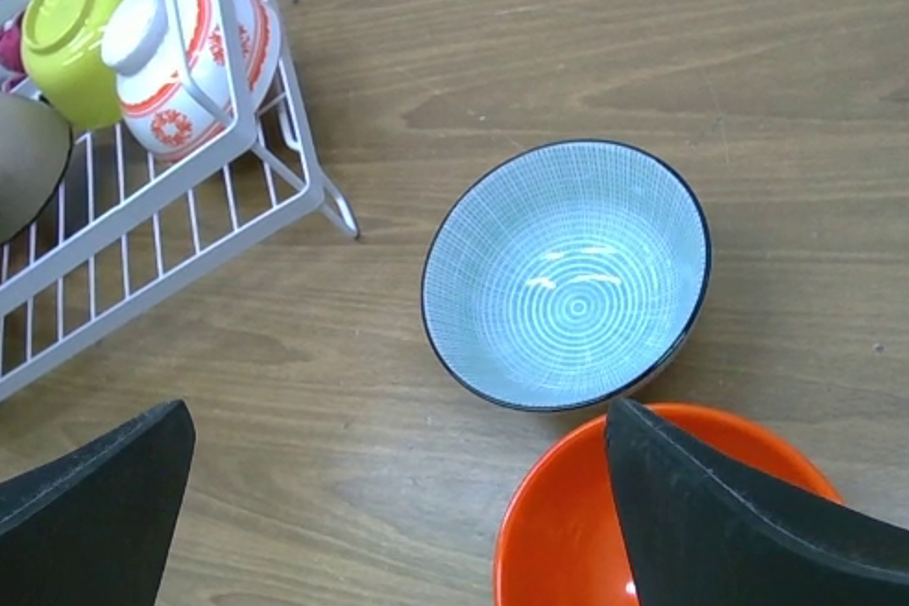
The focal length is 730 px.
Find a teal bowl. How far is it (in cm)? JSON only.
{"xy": [569, 265], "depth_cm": 31.9}
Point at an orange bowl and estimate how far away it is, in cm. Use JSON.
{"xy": [564, 595], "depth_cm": 25.3}
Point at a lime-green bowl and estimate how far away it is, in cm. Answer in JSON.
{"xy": [69, 13], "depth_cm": 45.0}
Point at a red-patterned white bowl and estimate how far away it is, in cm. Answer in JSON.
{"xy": [167, 121], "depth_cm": 39.2}
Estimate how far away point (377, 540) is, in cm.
33.1
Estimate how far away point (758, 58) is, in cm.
33.2
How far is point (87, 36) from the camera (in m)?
0.442
